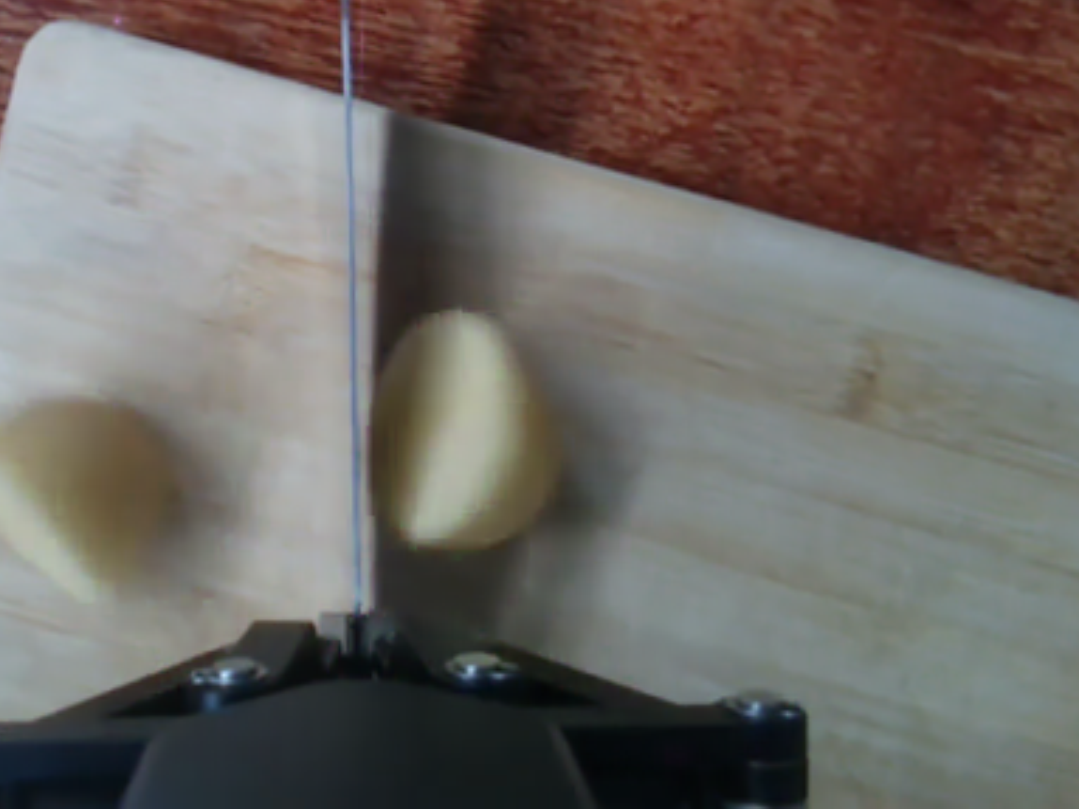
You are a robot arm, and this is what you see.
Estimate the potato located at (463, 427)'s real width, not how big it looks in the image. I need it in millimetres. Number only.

37

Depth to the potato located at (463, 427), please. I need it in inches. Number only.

9.5

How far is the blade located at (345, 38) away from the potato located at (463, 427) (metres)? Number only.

0.106

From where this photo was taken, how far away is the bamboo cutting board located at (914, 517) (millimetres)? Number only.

287

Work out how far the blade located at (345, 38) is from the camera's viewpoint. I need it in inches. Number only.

11.8

